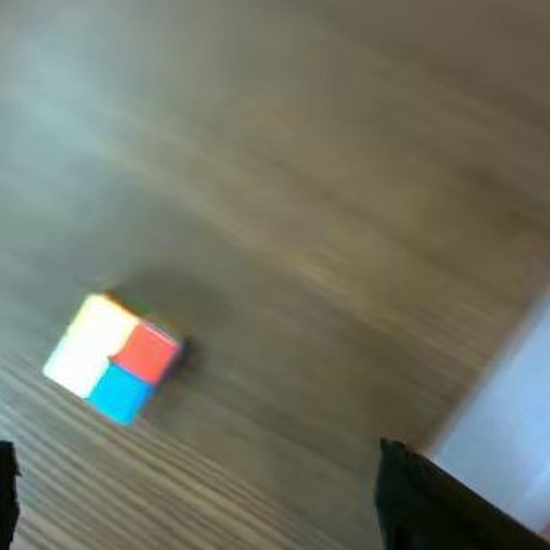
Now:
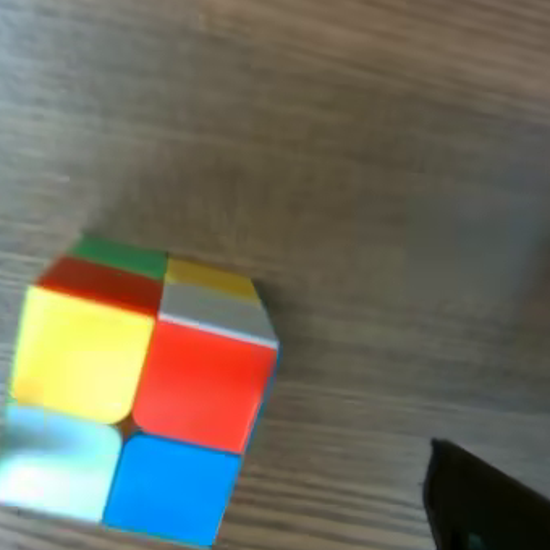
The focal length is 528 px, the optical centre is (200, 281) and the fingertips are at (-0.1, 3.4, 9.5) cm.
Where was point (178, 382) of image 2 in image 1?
[136, 347]
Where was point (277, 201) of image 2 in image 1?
[210, 306]
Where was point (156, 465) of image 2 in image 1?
[117, 380]
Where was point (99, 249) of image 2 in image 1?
[122, 294]
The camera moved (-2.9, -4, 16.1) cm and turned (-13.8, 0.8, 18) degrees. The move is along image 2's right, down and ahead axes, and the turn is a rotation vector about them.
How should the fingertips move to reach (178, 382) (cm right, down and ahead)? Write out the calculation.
Same point in image 1: (136, 347)
Lens distortion: small
Without the rotation = (136, 347) rotated by (13.8, -0.8, -18) degrees = (133, 239)
Parallax in y = 239 − 382 = -143 px
Pixels from centre = 239 − 281 = -42 px
Depth = (focal length × move down − pixels from centre × move ahead) / parallax = (528 × (-4) − (-42) × 16.1) / (-143) = (-2112 − (-676.2)) / (-143) = -1435.8 / (-143) = 10.0 cm
Right of the camera = (x − centre x) × depth / focal length = (178 − 200) × 10.0 / 528 = -0.4 cm
Down from the camera = (y − centre y) × depth / focal length = (382 − 281) × 10.0 / 528 = 1.9 cm
Offset = (right, down, depth) − fingertips = (-0.4, 1.9, 10.0) − (-0.1, 3.4, 9.5) = (-0.3, -1.5, 0.5) cm
Between the fingers? maybe
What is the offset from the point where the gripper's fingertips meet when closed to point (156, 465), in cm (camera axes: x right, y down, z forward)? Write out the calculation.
Same point in image 1: (117, 380)
Lens distortion: small
Without the rotation = (117, 380) rotated by (13.8, -0.8, -18) degrees = (126, 275)
Parallax in y = 275 − 465 = -190 px
Pixels from centre = 275 − 281 = -6 px
Depth = (focal length × move down − pixels from centre × move ahead) / parallax = (528 × (-4) − (-6) × 16.1) / (-190) = (-2112 − (-96.6)) / (-190) = -2015.4 / (-190) = 10.6 cm
Right of the camera = (x − centre x) × depth / focal length = (156 − 200) × 10.6 / 528 = -0.9 cm
Down from the camera = (y − centre y) × depth / focal length = (465 − 281) × 10.6 / 528 = 3.7 cm
Offset = (right, down, depth) − fingertips = (-0.9, 3.7, 10.6) − (-0.1, 3.4, 9.5) = (-0.8, 0.3, 1.1) cm
Between the fingers? maybe
